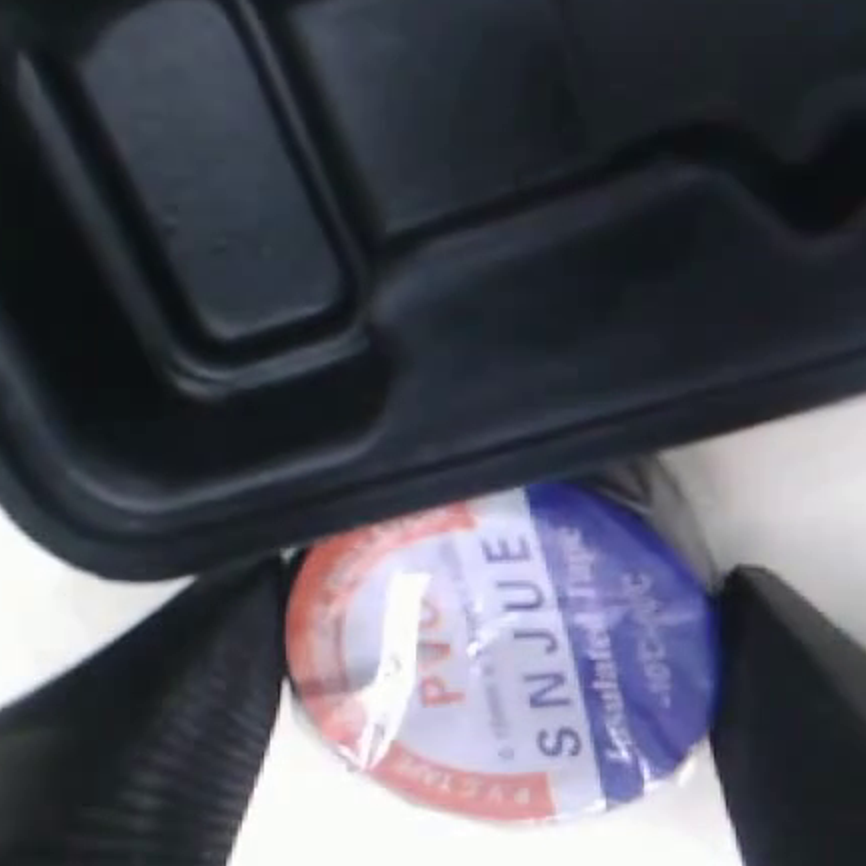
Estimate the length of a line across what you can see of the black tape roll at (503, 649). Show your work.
Actual size ≈ 4.6 cm
Edge pixels: (305, 712), (709, 611)
Apparent size = √((709 − 305)² + (712 − 611)²) = 416 px
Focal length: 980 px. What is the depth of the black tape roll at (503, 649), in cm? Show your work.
Distance from the camera = focal length × actual size ÷ apparent size = 980 × 4.6 ÷ 416 = 10.8 cm
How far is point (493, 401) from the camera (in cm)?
9.3
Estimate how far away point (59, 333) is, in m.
0.107
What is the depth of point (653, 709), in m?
0.108
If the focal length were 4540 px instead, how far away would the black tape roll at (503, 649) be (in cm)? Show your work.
Distance from the camera = focal length × actual size ÷ apparent size = 4540 × 4.6 ÷ 416 = 50.2 cm
